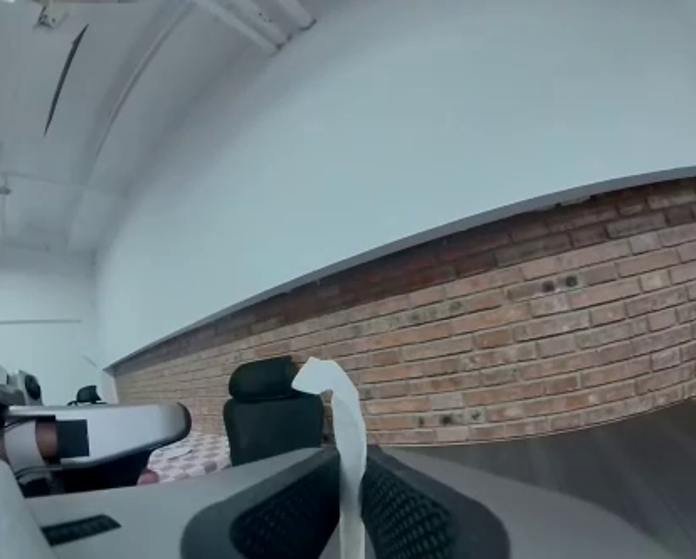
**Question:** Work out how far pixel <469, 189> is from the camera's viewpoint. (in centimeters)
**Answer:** 62.7

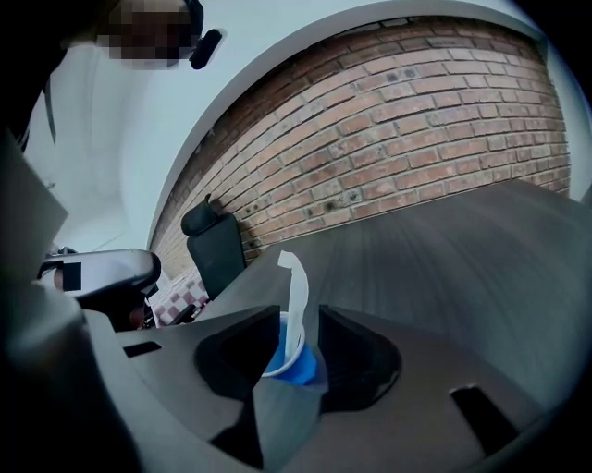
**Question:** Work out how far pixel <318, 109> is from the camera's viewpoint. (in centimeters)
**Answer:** 36.5

